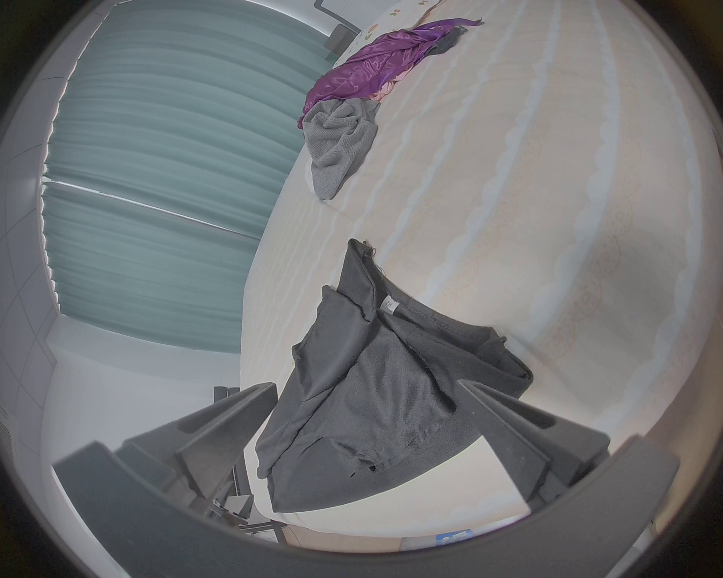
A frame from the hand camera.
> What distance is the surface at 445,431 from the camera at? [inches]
Maybe 4.2 inches.
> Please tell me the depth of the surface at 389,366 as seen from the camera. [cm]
Roughly 15.9 centimetres from the viewpoint.
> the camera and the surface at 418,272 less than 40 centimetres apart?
yep
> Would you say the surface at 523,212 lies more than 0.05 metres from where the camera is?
yep
